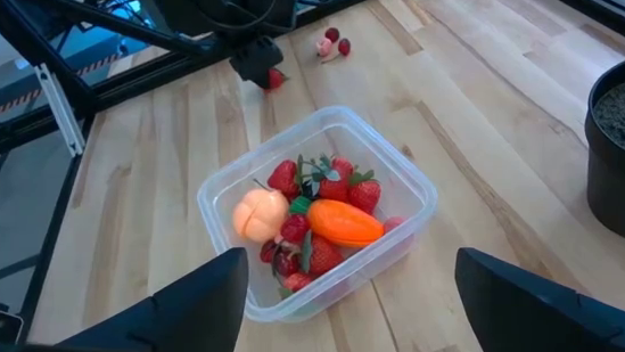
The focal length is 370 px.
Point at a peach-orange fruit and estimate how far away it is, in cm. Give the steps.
Location: (258, 211)
Edge pixels: (233, 209), (285, 221)
Span in the image = sqrt((285 - 233)**2 + (221 - 209)**2) = 53 px
True span ~ 5.2 cm
Depth = focal length * true span / span in the image = 370 * 5.2 / 53 = 36.3 cm
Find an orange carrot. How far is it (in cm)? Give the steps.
Location: (346, 222)
Edge pixels: (336, 244), (354, 207)
Span in the image = sqrt((354 - 336)**2 + (244 - 207)**2) = 41 px
True span ~ 3.6 cm
Depth = focal length * true span / span in the image = 370 * 3.6 / 41 = 32.5 cm
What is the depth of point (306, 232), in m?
0.33
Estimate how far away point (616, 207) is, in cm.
26.6
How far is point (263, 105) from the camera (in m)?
0.53
